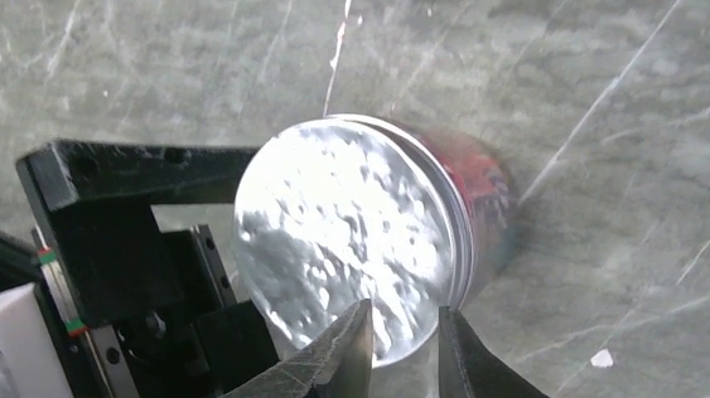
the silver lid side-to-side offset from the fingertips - Left 19 mm.
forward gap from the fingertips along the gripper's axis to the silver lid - 33 mm.
